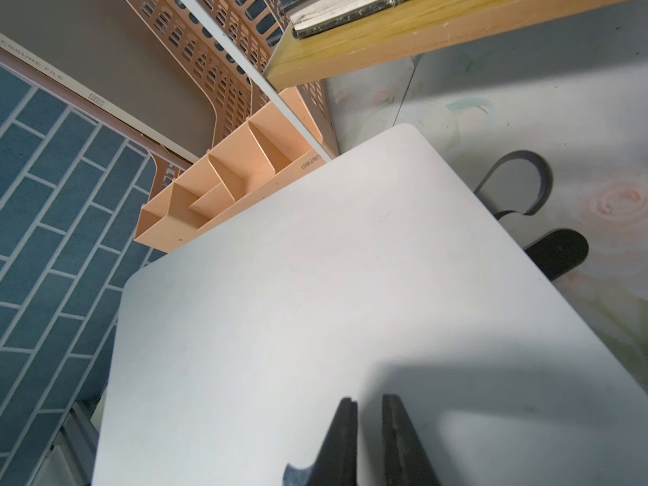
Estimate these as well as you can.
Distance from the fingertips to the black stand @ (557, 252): 8 inches.
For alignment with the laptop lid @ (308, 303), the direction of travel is left.
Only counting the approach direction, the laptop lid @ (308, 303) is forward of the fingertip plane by 2 inches.
